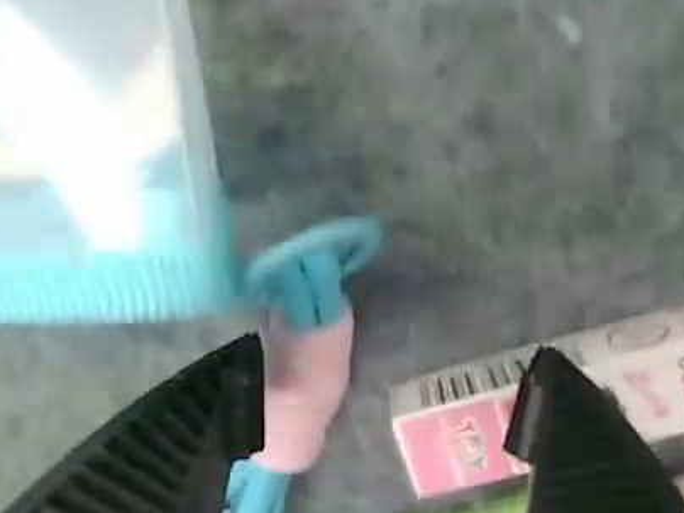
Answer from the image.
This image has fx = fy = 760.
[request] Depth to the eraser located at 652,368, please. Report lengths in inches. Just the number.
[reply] 5.0
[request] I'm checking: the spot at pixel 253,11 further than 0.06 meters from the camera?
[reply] Yes.
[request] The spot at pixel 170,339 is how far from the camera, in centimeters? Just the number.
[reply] 13.8
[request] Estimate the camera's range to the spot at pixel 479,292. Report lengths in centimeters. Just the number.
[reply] 13.3
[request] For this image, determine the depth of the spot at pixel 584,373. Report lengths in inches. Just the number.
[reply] 5.1
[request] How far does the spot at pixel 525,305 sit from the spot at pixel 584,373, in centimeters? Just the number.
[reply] 1.5
